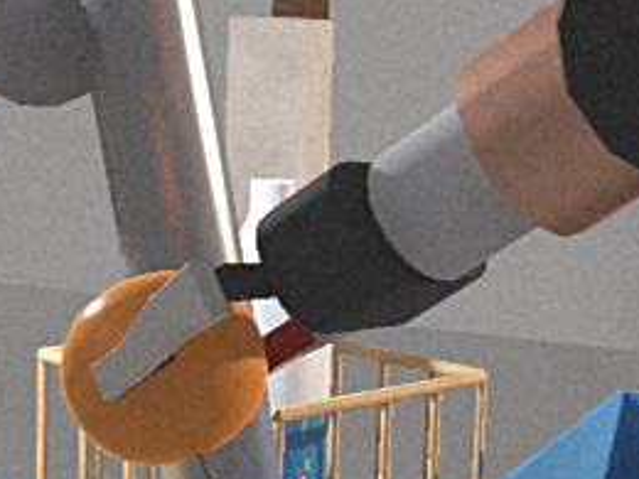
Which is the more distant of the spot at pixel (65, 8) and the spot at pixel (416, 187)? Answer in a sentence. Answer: For the spot at pixel (65, 8) versus the spot at pixel (416, 187), the deeper object is the spot at pixel (65, 8).
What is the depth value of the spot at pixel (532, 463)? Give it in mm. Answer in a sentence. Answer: Looking through the camera, the spot at pixel (532, 463) is about 1057 mm away.
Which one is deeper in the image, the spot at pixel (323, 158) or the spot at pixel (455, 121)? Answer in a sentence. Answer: Between the spot at pixel (455, 121) and the spot at pixel (323, 158), the more distant from the lens is the spot at pixel (323, 158).
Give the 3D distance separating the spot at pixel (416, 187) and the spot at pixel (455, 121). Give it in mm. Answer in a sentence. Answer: The actual distance between the spot at pixel (416, 187) and the spot at pixel (455, 121) is close to 25 mm.
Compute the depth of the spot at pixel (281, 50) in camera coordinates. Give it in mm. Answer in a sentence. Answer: Relative to the camera, the spot at pixel (281, 50) sits at a depth of 2209 mm.
